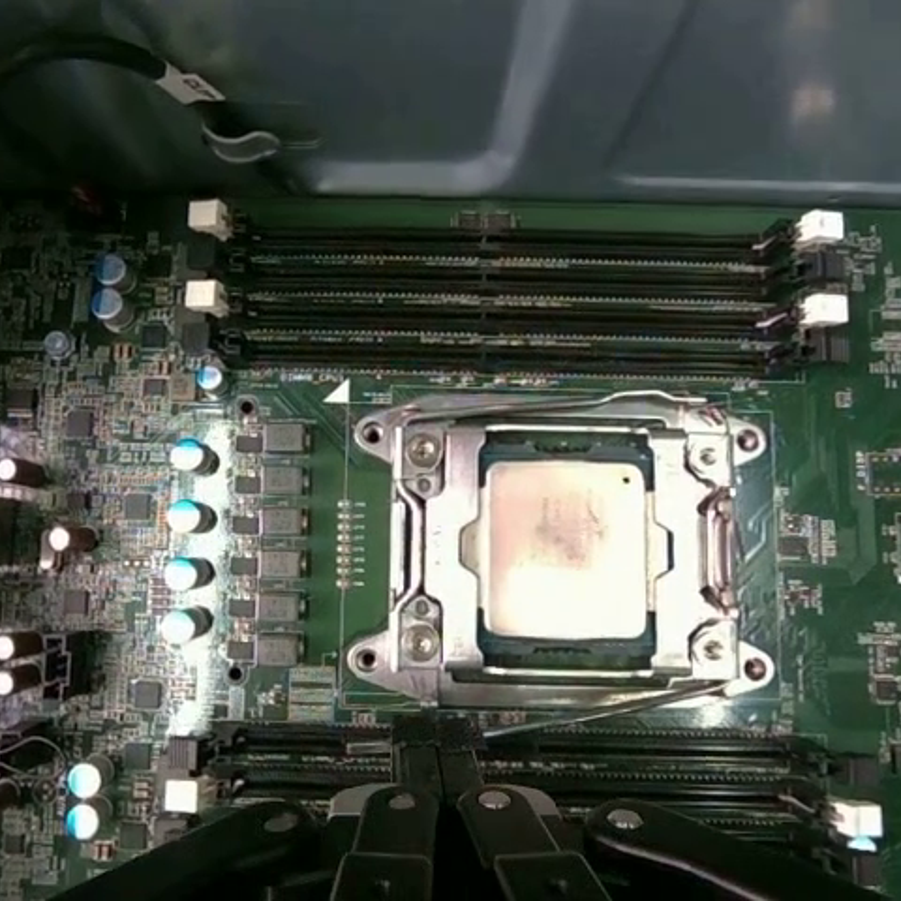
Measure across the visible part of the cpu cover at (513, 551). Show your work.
Physical size ≈ 8.3 cm
Endpoints: (392, 553), (735, 549)
Size in pixels = √((735 - 392)² + (553 - 549)²) = 343 px
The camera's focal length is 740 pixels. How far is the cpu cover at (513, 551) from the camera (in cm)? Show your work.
Distance = focal length · physical size / size in pixels = 740 · 8.3 / 343 = 17.9 cm
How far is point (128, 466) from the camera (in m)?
0.188
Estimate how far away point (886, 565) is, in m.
0.182
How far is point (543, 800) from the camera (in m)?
0.116
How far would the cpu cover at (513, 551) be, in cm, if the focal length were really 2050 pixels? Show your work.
Distance = focal length · physical size / size in pixels = 2050 · 8.3 / 343 = 49.6 cm
